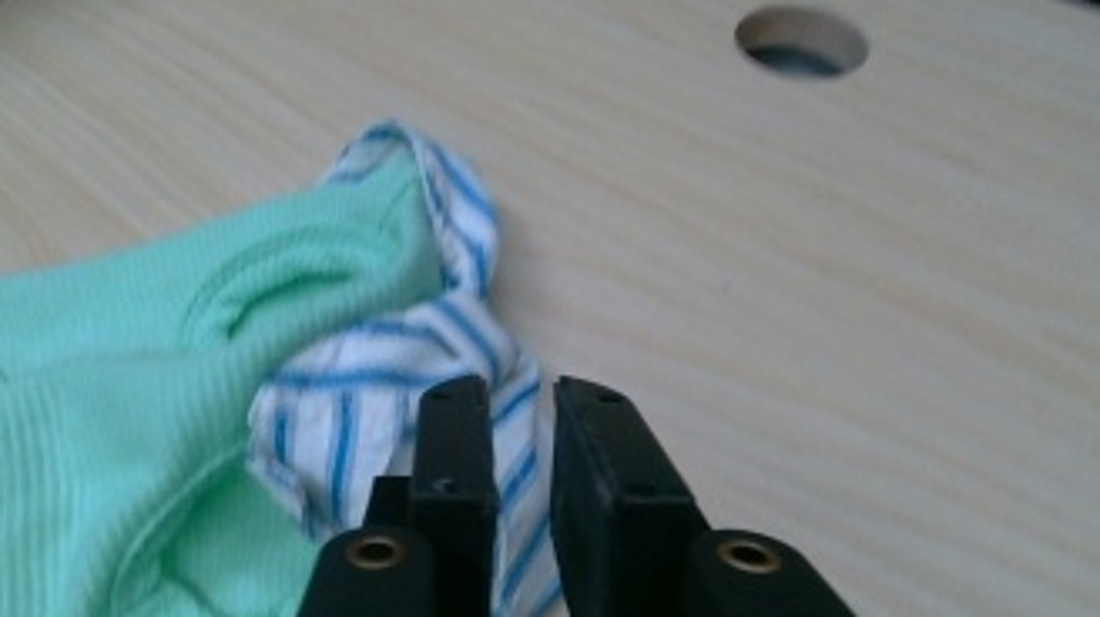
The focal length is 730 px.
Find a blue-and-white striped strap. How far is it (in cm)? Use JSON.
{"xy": [407, 367], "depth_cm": 17.9}
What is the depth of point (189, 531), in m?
0.186
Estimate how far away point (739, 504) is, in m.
0.182
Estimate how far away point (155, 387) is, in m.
0.186
